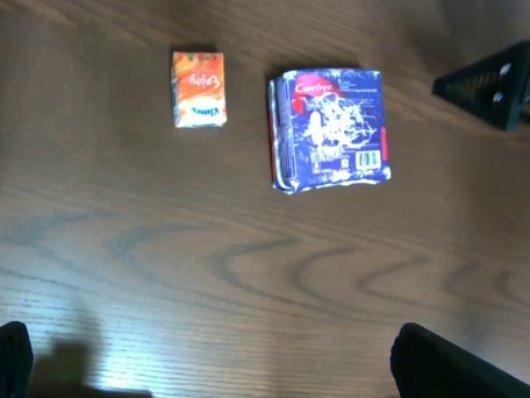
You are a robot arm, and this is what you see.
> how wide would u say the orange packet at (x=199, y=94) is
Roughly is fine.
About 5 cm.
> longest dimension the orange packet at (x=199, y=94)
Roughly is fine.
About 8 cm.
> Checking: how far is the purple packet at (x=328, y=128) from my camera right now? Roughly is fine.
About 40 cm.
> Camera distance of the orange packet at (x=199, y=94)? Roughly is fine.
About 39 cm.
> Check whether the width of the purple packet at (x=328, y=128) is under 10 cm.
No.
